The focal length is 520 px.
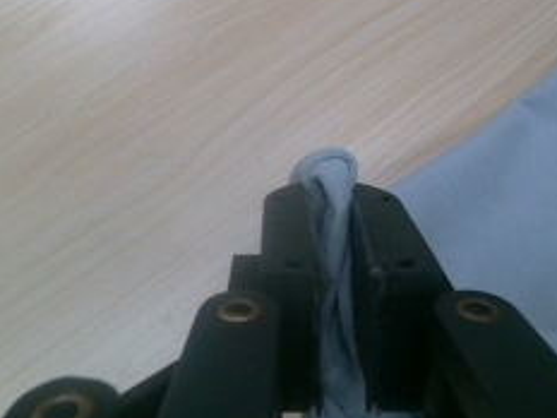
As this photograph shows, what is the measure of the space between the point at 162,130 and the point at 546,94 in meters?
0.209

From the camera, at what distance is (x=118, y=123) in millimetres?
271

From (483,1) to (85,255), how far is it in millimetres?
279

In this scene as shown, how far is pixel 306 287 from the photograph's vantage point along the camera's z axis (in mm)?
79

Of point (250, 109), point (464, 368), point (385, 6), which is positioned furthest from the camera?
point (385, 6)

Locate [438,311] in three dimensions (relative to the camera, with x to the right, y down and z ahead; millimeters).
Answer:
(22, 14, 72)

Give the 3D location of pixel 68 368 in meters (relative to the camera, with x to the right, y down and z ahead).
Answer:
(-0.090, 0.068, 0.223)

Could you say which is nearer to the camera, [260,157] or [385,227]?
[385,227]

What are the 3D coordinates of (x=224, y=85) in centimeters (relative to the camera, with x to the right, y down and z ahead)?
(-3.0, -6.8, 28.4)

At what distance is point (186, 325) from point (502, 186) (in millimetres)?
169

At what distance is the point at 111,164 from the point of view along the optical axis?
0.261m

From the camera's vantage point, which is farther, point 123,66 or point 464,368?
point 123,66

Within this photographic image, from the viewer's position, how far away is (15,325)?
228mm

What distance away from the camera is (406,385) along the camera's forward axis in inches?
3.21

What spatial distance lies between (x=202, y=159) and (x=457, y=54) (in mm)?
163

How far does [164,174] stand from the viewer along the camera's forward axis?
0.857 feet

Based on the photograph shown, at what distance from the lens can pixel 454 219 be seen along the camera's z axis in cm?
25.2

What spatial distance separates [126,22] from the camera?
29.6 cm

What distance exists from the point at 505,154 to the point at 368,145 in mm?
69

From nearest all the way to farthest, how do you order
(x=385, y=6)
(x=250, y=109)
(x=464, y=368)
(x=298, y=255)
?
(x=464, y=368) → (x=298, y=255) → (x=250, y=109) → (x=385, y=6)

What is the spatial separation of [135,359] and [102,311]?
0.027 meters

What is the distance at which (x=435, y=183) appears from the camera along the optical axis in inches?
10.01

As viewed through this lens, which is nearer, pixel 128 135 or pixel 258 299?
pixel 258 299
